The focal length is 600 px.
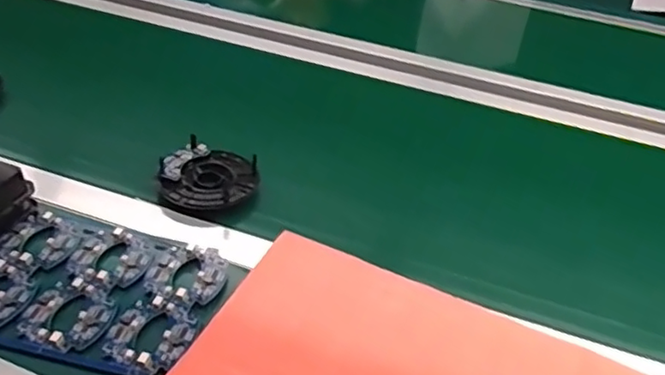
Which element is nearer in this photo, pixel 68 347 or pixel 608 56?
pixel 68 347

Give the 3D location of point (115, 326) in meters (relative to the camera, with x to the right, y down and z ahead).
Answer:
(-0.169, 0.106, 0.487)

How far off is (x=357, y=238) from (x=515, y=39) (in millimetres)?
643

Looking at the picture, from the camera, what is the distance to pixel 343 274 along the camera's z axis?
54.9 centimetres

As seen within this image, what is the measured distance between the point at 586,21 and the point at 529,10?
0.138 m

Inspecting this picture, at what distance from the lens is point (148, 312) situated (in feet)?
1.633

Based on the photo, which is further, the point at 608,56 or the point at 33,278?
the point at 608,56

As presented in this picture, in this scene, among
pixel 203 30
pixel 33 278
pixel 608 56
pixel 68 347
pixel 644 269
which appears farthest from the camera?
pixel 608 56

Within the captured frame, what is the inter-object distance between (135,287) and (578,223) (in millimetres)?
726

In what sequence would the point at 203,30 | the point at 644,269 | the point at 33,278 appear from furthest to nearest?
the point at 203,30 > the point at 644,269 > the point at 33,278

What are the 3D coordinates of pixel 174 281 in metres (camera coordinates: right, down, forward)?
(-0.135, 0.078, 0.531)

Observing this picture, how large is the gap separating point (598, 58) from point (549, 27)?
0.461 feet

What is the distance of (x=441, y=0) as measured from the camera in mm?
1372

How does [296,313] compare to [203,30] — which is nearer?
[296,313]

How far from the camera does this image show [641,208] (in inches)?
35.30

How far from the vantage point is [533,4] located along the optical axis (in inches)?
55.45

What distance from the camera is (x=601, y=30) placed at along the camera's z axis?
1.401 m

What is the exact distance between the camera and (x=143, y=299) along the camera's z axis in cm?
50.7

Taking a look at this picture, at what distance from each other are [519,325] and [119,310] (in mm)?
329

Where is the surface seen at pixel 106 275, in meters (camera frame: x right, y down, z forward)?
(-0.189, 0.071, 0.522)

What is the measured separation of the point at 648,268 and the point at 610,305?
0.079m

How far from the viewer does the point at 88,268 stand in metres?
0.529

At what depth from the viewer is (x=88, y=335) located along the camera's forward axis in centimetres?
47.8
